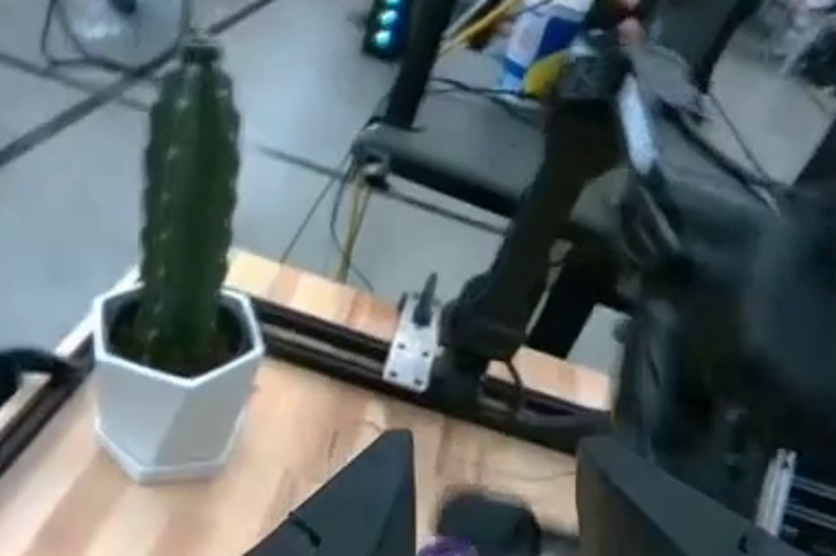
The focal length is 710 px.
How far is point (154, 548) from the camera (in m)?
0.583
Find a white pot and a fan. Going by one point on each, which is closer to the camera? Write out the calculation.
White pot: pixel (165, 414), depth ~ 56.9 cm
Fan: pixel (121, 3), depth ~ 282.5 cm
Compare the depths: 56.9 < 282.5
Answer: white pot
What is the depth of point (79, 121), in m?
2.702
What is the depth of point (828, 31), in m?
4.927
